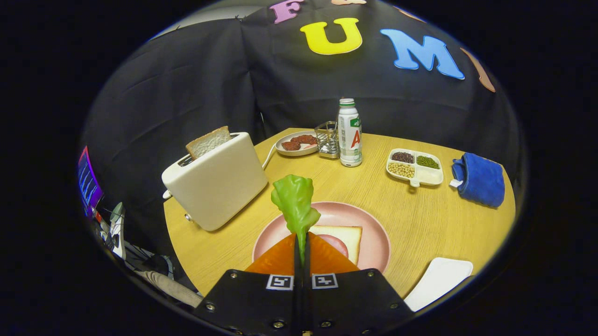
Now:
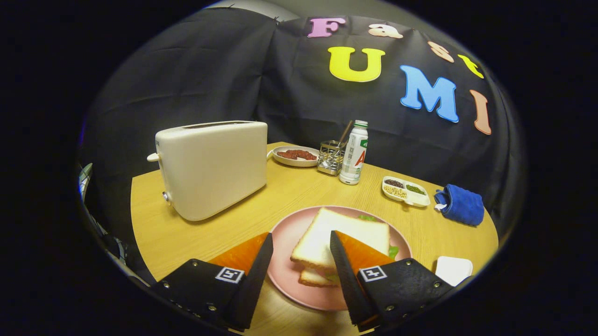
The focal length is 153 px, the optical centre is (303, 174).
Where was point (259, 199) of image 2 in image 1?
[264, 199]
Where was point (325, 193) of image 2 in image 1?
[325, 181]
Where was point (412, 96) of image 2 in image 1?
[405, 57]
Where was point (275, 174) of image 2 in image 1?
[279, 169]
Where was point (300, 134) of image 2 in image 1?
[302, 117]
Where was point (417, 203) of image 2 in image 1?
[426, 182]
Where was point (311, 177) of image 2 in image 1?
[313, 164]
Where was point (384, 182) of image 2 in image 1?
[390, 157]
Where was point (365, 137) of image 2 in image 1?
[355, 116]
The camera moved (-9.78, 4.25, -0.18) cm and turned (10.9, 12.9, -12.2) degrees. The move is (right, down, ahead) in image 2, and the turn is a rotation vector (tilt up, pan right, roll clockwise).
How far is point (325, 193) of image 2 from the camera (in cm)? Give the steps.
In image 1: (325, 181)
Lens distortion: small
With the camera's turn undone = (325, 181) rotated by (-10.9, -12.9, 12.2) degrees = (285, 211)
Shift in x = 285 − 325 = -40 px
Pixels from centre = 285 − 303 = -18 px
Depth = (focal length × move right − pixels from centre × move ahead) / shift = (153 × (-9.78) − (-18) × (-0.18)) / (-40) = (-1496.34 − 3.24) / (-40) = -1499.58 / (-40) = 37.5 cm
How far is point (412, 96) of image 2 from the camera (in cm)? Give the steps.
In image 1: (405, 57)
Lens distortion: too large to triangulate
Depth by eye ≈ 49.3 cm
